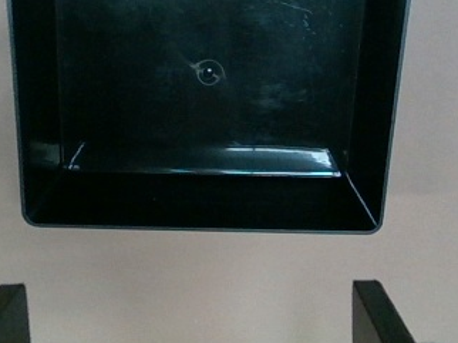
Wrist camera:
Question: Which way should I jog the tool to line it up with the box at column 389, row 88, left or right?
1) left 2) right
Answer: 2)

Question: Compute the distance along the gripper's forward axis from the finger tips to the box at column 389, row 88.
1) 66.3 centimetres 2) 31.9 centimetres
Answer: 2)

